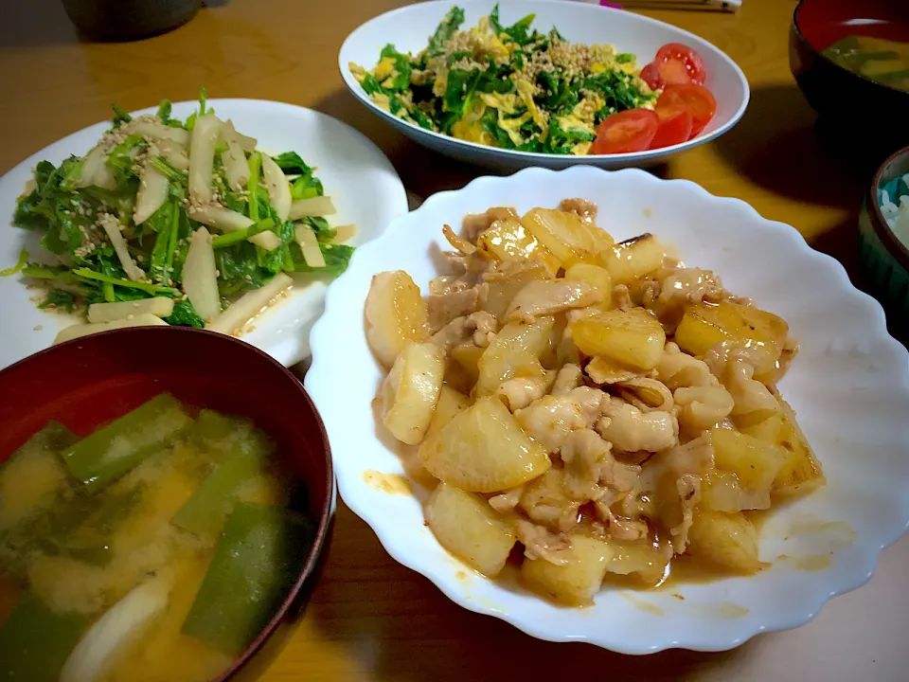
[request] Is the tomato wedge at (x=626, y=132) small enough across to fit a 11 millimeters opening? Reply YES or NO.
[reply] NO
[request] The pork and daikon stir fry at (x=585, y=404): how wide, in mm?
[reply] 163 millimeters
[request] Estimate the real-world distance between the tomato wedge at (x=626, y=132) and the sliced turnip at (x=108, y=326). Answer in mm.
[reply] 287 millimeters
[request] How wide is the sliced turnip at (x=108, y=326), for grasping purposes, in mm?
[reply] 12 millimeters
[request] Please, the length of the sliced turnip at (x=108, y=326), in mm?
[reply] 48 millimeters
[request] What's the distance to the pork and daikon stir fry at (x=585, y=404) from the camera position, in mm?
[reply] 268 millimeters
